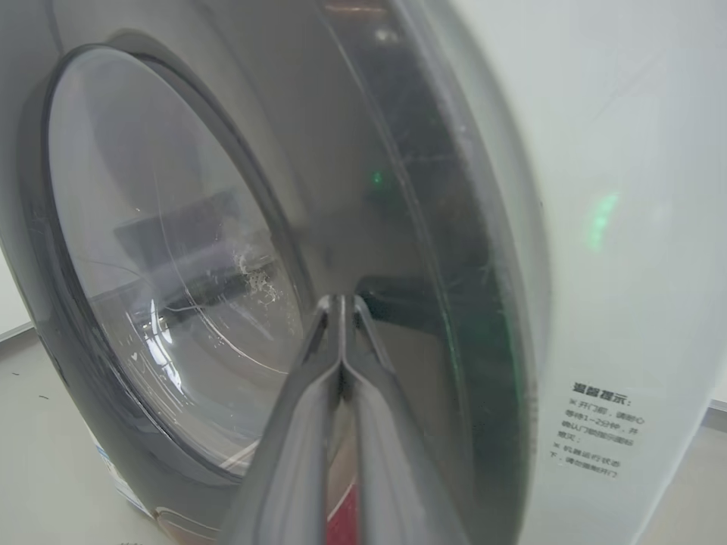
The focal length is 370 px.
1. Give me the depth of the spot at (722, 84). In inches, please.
roughly 5.2 in
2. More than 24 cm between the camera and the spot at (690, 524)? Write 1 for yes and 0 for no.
1
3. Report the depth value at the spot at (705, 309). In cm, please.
roughly 14.7 cm
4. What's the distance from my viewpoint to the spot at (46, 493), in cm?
roughly 56.0 cm
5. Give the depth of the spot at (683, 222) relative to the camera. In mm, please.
roughly 145 mm
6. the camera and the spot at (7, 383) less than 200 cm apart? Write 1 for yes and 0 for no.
1
